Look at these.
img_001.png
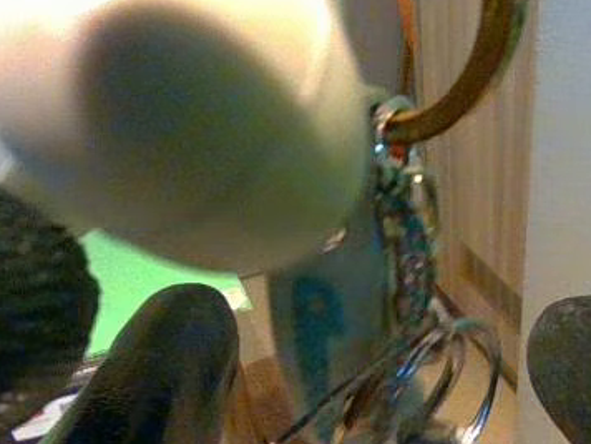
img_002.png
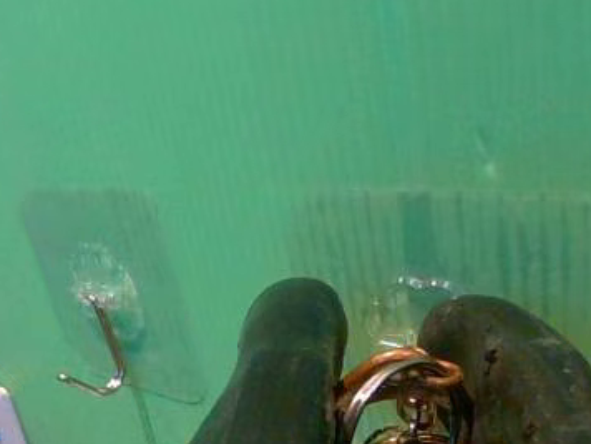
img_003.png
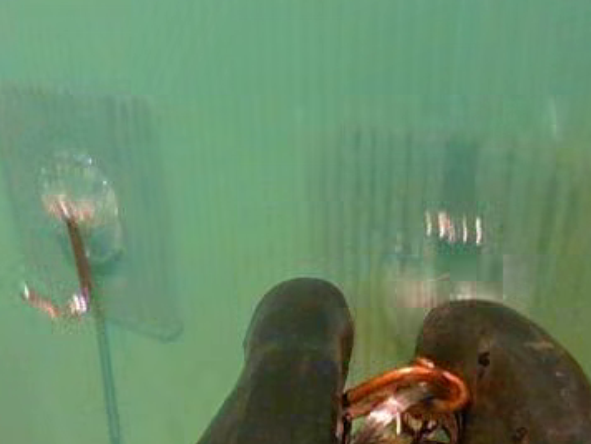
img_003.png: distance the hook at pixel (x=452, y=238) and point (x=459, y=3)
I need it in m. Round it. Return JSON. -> {"result_m": 0.04}
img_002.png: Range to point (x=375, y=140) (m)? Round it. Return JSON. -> {"result_m": 0.11}
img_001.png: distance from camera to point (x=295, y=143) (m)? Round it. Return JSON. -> {"result_m": 0.07}
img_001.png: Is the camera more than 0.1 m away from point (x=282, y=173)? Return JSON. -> {"result": false}
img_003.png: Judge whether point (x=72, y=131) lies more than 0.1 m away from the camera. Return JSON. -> {"result": true}
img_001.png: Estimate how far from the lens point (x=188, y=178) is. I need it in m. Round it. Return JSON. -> {"result_m": 0.07}
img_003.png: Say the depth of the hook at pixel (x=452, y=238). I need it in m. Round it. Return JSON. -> {"result_m": 0.11}
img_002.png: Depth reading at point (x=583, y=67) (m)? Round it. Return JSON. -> {"result_m": 0.09}
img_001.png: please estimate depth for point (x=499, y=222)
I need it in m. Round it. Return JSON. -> {"result_m": 0.92}
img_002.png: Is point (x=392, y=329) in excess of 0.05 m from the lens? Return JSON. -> {"result": true}
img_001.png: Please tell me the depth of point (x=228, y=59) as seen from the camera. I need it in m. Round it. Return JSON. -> {"result_m": 0.06}
